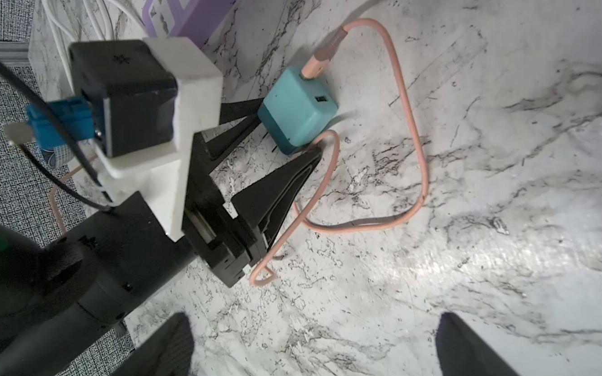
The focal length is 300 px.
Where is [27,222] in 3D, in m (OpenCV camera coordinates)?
(-0.635, 0.072, 0.746)

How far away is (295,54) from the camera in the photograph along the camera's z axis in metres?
0.218

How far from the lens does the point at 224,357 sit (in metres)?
0.445

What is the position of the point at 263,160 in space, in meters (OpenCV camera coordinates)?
(-0.034, -0.024, 0.276)

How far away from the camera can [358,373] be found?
271 millimetres

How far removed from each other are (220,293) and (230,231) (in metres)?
0.251

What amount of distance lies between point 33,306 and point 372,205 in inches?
7.06

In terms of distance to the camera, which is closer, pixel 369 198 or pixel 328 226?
pixel 369 198

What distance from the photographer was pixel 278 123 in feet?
0.690

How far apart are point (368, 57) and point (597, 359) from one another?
19.2 centimetres

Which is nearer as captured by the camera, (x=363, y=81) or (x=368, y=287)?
(x=363, y=81)

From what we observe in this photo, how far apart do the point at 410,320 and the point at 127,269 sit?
7.22 inches

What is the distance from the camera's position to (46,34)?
61.2cm

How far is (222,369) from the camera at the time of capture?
0.459 m

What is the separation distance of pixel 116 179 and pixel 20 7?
77.5 cm

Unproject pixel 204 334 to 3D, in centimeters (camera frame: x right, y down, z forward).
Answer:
(-14.0, 19.7, 46.9)

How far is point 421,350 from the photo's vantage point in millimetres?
219

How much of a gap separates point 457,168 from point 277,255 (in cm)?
18.6

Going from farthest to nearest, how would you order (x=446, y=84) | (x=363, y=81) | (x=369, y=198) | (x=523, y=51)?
(x=369, y=198), (x=363, y=81), (x=446, y=84), (x=523, y=51)

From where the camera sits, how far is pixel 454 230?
18.0 cm

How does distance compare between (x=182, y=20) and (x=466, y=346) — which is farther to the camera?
(x=182, y=20)

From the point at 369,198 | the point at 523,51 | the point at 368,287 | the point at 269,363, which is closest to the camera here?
the point at 523,51

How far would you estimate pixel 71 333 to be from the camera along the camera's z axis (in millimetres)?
165
